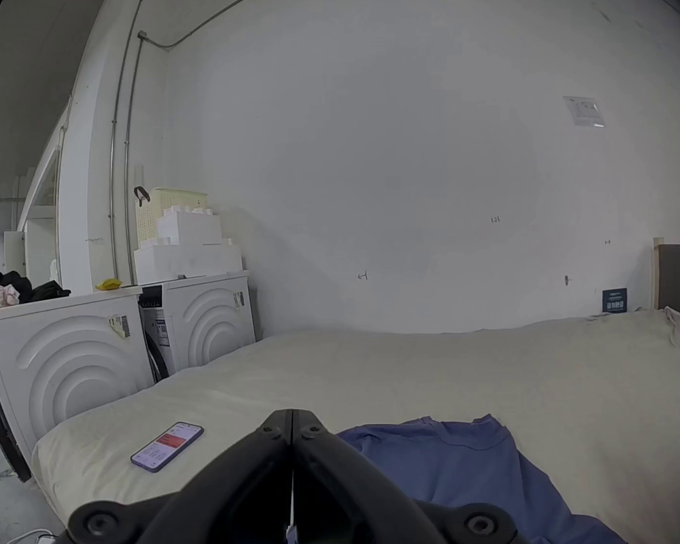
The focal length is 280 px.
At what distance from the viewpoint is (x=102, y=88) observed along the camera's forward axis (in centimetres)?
118.3

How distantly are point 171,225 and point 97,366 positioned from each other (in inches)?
27.11

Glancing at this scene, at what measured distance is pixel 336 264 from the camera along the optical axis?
1.367 m

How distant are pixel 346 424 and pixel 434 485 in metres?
0.231

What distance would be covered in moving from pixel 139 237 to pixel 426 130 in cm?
156.1

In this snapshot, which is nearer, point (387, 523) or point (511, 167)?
point (387, 523)

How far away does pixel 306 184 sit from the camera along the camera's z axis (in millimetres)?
1391

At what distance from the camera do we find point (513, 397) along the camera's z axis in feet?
1.648

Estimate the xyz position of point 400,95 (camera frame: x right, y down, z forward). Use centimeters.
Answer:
(33.0, -87.7, 119.0)

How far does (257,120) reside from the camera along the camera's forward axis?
146.3cm

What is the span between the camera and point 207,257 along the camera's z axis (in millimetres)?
1195

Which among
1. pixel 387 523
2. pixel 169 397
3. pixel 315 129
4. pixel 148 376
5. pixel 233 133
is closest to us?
pixel 387 523

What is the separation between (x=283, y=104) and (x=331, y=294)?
1131 mm

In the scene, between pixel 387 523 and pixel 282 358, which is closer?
pixel 387 523

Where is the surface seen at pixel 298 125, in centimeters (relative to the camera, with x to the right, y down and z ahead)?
(-20.3, -81.6, 138.1)

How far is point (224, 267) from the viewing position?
1305mm

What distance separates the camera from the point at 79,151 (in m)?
1.210

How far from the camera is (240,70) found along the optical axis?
4.861 feet

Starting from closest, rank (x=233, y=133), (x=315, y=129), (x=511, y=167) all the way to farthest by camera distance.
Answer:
(x=511, y=167)
(x=315, y=129)
(x=233, y=133)

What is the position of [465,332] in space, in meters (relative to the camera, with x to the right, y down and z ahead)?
(0.529, 0.241, 1.063)

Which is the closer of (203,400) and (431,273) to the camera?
(203,400)

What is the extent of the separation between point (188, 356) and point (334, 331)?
0.681 meters

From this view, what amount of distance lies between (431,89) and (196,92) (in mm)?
1675
